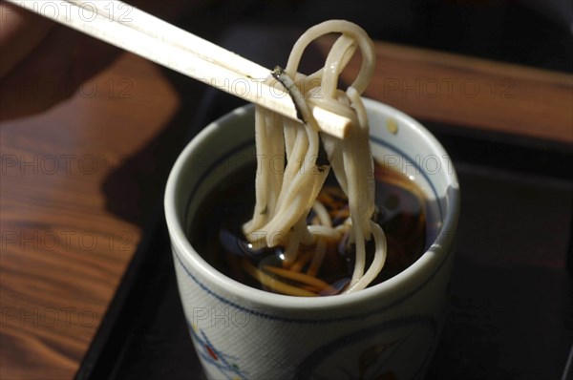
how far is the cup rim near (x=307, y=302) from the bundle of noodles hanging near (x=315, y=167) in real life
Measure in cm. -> 4.3 cm
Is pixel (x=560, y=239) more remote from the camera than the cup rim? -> yep
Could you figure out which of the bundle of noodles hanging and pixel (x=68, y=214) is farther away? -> pixel (x=68, y=214)
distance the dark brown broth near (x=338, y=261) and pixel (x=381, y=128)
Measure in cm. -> 4.2 cm
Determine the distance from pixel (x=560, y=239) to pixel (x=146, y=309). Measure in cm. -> 14.4 cm
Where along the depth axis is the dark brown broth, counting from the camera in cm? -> 35.6 cm
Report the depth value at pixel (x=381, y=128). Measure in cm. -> 36.0 cm
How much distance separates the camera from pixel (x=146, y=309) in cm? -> 39.5 cm
